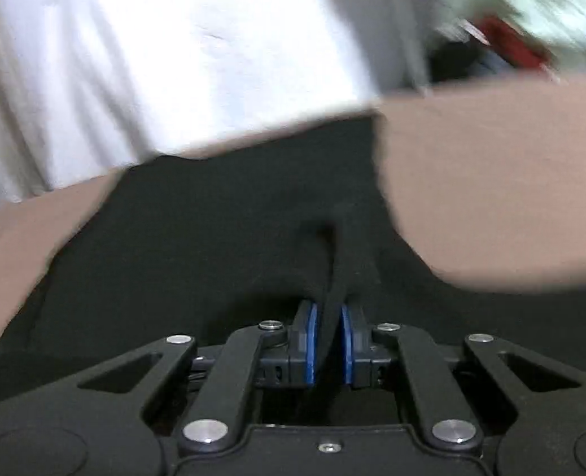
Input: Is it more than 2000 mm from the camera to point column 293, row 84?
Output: No
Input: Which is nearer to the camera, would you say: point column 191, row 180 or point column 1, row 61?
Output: Point column 191, row 180, by the look of it.
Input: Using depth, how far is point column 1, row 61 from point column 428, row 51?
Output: They're about 1376 mm apart.
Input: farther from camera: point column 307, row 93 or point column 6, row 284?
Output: It would be point column 307, row 93.
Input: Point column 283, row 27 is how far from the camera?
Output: 777 mm.
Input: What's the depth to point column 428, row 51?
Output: The camera is 909 mm from point column 428, row 51.
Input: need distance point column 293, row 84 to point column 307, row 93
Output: Roughly 34 mm.
